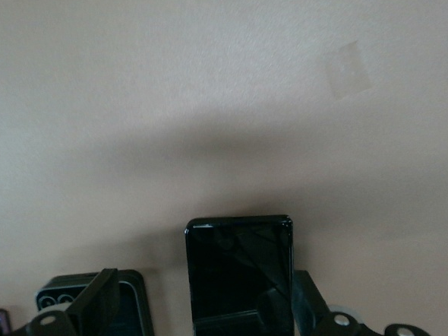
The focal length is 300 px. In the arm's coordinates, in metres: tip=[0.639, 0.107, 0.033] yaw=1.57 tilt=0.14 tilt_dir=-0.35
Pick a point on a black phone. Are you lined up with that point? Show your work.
Black phone: pixel (239, 279)
Spot straight below the gripper: (209, 259)
Offset right in the image ≈ 0.019 m
Offset up in the image ≈ -0.013 m
Image right, in the arm's axes = (cos(yaw), sin(yaw)) = (cos(1.57), sin(1.57)) = (0.001, 1.000)
Image up, in the arm's axes = (-sin(yaw), cos(yaw)) = (-1.000, 0.001)
Move = offset right × image right + offset up × image up = 0.019 × (0.001, 1.000) + (-0.013) × (-1.000, 0.001) = (0.013, 0.019) m
Target = tip + move = (0.639, 0.107) + (0.013, 0.019) = (0.652, 0.126) m
Length of the move = √(0.013² + 0.019²) = 0.023 m
Lined up (within 0.02 m)? 0.023 ≥ 0.02, so no
